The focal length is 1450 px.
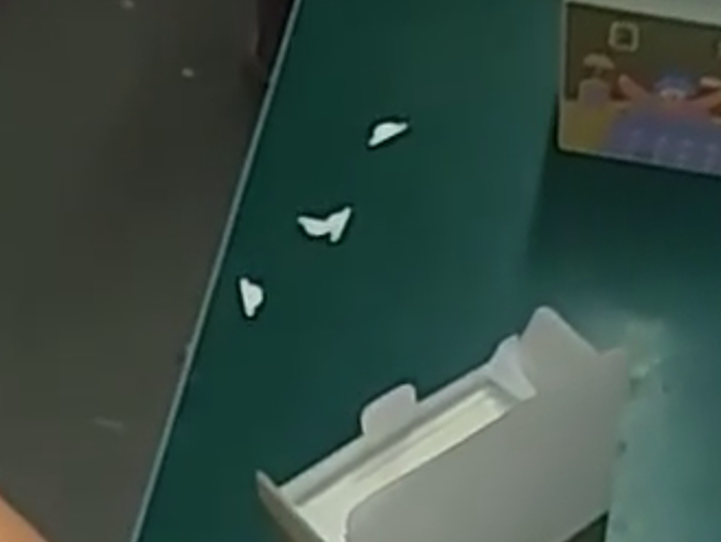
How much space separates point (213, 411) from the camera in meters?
0.820

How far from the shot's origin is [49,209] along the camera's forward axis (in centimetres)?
215.1

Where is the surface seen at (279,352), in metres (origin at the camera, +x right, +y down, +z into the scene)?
(-0.044, 0.045, 0.813)

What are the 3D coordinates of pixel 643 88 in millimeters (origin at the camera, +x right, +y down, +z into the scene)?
(156, -101, 803)

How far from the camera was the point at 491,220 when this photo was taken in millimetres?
841

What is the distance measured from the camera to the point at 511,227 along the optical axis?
2.756 feet

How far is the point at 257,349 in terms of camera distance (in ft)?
2.658

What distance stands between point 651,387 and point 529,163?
0.540 ft

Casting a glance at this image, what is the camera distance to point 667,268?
2.663 ft

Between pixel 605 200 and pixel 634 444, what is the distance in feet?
0.545

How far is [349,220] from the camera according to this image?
84.4 centimetres

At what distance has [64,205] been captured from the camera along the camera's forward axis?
2148 millimetres

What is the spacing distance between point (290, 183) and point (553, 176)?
153 millimetres

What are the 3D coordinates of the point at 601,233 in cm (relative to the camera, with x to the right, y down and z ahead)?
(13.8, -2.2, 82.9)

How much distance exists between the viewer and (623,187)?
0.849 meters

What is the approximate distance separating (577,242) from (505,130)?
0.278ft
